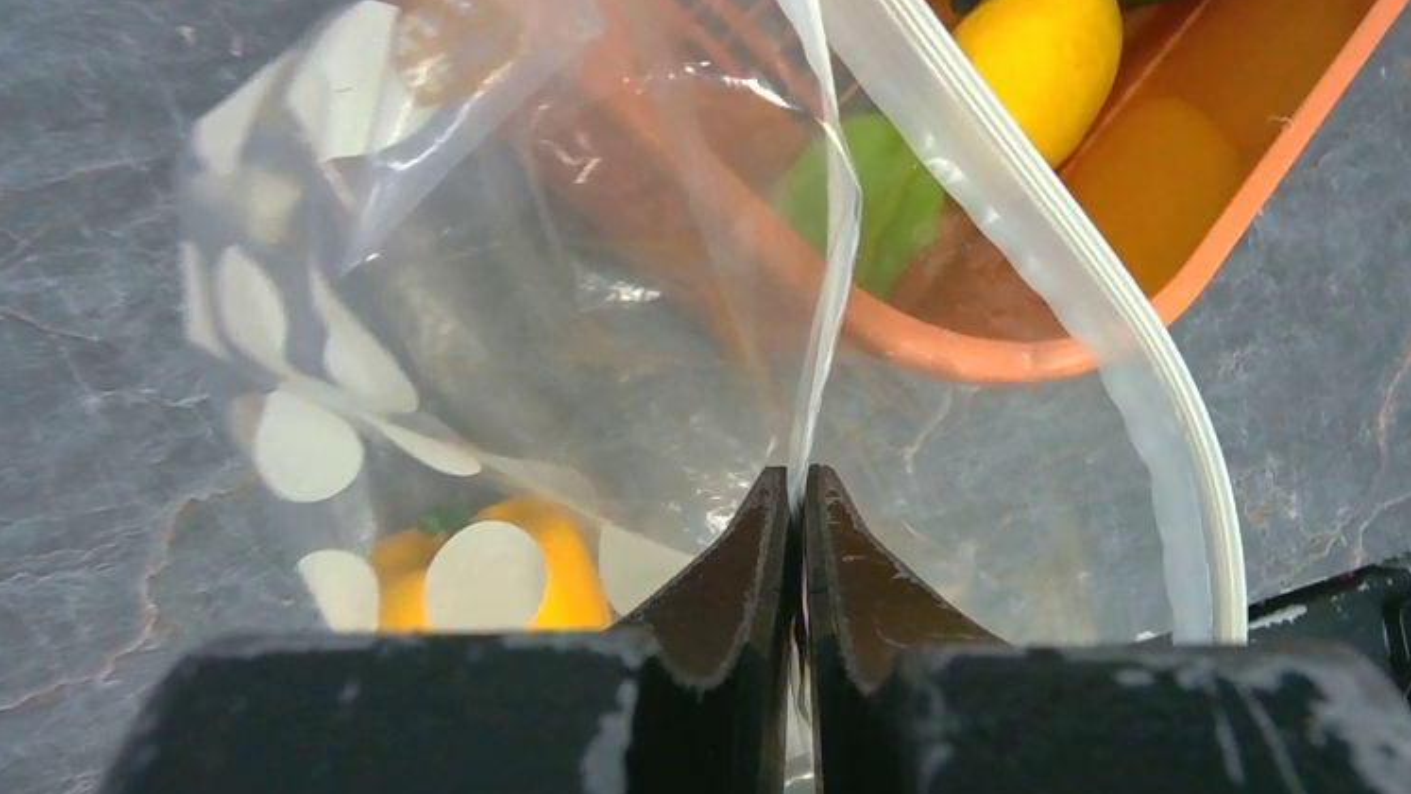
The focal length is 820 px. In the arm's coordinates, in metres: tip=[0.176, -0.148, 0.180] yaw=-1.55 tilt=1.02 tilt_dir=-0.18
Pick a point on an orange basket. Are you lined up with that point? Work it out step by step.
Orange basket: pixel (1281, 69)
Where the gripper would land if lowered vertically: (660, 479)
Offset right in the image ~ 0.160 m
Offset up in the image ~ 0.119 m
Image right, in the arm's axes = (cos(yaw), sin(yaw)) = (cos(-1.55), sin(-1.55)) = (0.021, -1.000)
Image up, in the arm's axes = (-sin(yaw), cos(yaw)) = (1.000, 0.021)
Move = offset right * image right + offset up * image up = 0.160 * (0.021, -1.000) + 0.119 * (1.000, 0.021) = (0.122, -0.158) m
New position = tip + move = (0.176, -0.148) + (0.122, -0.158) = (0.298, -0.306) m
Distance to move = sqrt(0.122**2 + (-0.158)**2) = 0.200 m
Lined up (within 0.02 m)? 0.200 >= 0.02, so no
